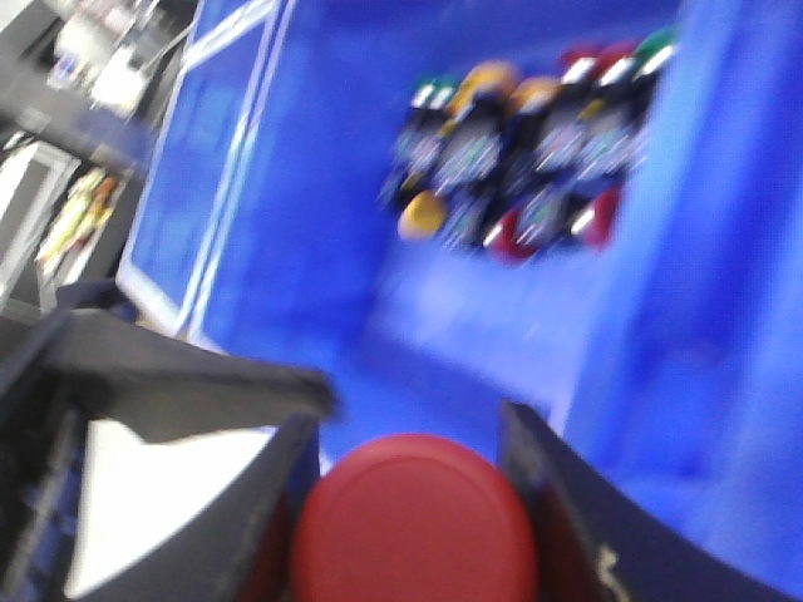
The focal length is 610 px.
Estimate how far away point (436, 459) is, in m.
0.087
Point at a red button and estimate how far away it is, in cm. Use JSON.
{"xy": [414, 521], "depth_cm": 8.3}
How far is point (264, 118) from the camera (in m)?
0.549
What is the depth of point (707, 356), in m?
0.194
